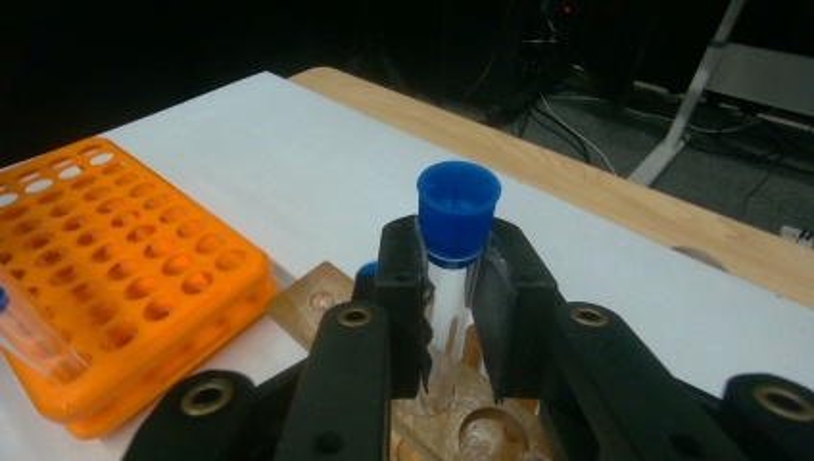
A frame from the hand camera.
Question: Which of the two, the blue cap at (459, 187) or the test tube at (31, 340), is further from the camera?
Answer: test tube

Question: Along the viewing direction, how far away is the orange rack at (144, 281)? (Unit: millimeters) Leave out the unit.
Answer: 241

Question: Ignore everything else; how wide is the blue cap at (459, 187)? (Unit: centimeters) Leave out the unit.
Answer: 1.3

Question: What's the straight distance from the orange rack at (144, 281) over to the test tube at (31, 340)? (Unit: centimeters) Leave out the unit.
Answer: 6.8

